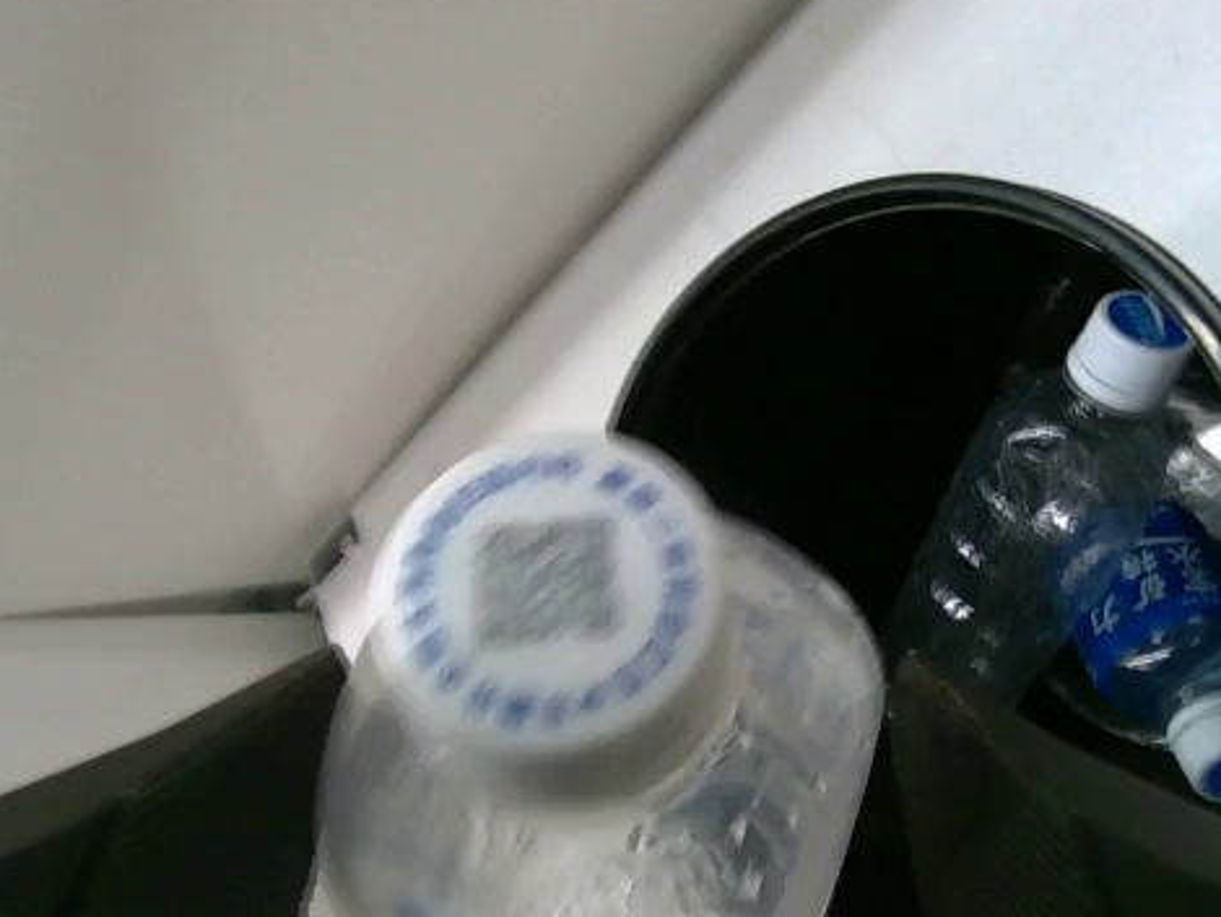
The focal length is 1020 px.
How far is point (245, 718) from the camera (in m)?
0.115
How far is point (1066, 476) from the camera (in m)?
0.310
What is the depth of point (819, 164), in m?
0.635
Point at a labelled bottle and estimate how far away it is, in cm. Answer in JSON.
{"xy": [1058, 484], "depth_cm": 31.2}
